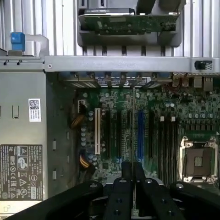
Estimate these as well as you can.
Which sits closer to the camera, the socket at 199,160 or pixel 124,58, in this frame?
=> pixel 124,58
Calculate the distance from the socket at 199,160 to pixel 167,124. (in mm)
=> 96
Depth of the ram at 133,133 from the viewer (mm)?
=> 347
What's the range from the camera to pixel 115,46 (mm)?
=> 366
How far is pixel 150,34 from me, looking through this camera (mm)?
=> 355
